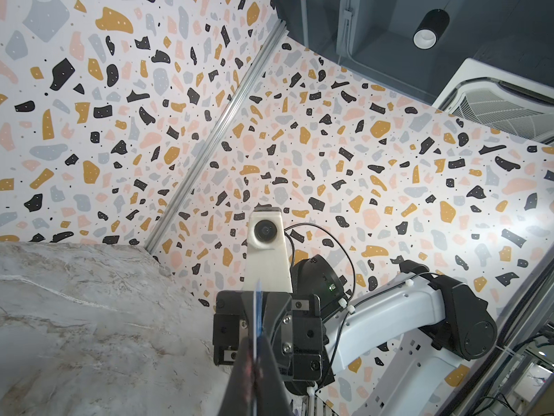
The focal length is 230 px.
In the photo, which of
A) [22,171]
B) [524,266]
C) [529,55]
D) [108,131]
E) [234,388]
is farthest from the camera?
[529,55]

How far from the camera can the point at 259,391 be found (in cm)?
6.6

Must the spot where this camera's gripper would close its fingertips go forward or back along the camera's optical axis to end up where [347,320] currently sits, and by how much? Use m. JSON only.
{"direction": "forward", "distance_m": 0.238}

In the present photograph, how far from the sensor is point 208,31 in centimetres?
65.0

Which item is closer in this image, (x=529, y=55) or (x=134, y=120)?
(x=134, y=120)

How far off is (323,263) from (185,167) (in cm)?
68.8

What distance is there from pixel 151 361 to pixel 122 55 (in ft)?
1.956

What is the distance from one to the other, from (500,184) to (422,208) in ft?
0.644

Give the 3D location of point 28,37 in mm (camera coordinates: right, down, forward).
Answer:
(-406, -259, 354)

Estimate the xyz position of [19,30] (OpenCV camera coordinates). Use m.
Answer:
(-0.407, -0.263, 0.343)

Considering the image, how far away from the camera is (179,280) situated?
0.832 m

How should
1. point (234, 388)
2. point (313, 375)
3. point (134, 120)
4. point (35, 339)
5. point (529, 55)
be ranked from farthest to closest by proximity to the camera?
point (529, 55)
point (134, 120)
point (35, 339)
point (313, 375)
point (234, 388)

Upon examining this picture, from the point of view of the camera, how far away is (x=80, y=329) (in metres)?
0.372

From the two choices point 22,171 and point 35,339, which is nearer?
point 35,339

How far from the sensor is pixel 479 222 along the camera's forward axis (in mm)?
725

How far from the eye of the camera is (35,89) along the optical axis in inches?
15.26

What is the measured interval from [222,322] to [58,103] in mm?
523

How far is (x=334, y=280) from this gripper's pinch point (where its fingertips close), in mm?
224

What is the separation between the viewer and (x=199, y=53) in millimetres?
658

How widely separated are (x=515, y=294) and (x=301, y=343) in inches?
29.90

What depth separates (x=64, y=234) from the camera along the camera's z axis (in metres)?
0.552

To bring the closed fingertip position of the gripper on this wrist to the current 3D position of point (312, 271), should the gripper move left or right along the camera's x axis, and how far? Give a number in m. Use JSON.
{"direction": "right", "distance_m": 0.055}

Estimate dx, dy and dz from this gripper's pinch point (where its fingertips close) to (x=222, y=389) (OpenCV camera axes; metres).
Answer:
(-0.109, 0.310, 0.387)

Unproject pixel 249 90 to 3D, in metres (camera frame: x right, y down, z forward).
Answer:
(-0.111, -0.410, 0.895)

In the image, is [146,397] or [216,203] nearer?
[146,397]

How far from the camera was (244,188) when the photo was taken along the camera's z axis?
2.801 ft

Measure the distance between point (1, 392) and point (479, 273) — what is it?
999mm
